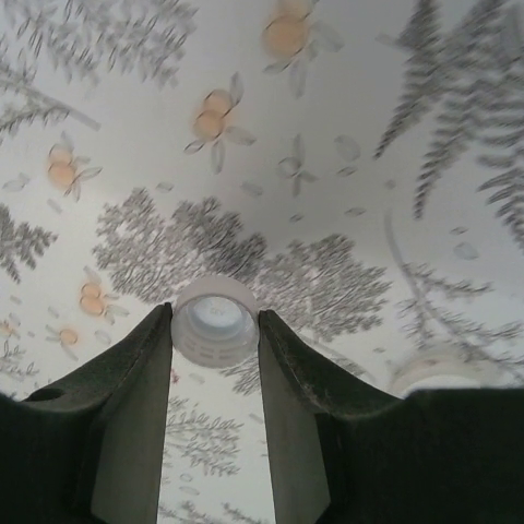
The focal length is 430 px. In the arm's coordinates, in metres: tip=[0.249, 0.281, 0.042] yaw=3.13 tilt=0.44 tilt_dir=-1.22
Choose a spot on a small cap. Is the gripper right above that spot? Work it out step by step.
Small cap: at (214, 319)
Spot straight below the gripper: (217, 309)
Gap right in the picture ~ -0.001 m
Gap up in the picture ~ -0.005 m
Picture right, in the arm's axes = (cos(yaw), sin(yaw)) = (cos(3.13), sin(3.13)) = (-1.000, 0.012)
Picture up, in the arm's axes = (-sin(yaw), cos(yaw)) = (-0.012, -1.000)
Move = gap right * picture right + gap up * picture up = -0.001 * (-1.000, 0.012) + (-0.005) * (-0.012, -1.000) = (0.001, 0.005) m
Goal = tip + move = (0.249, 0.281) + (0.001, 0.005) = (0.250, 0.286) m
Length of the move = sqrt(0.001**2 + 0.005**2) = 0.005 m
Lined up (within 0.02 m)? 0.005 < 0.02, so yes
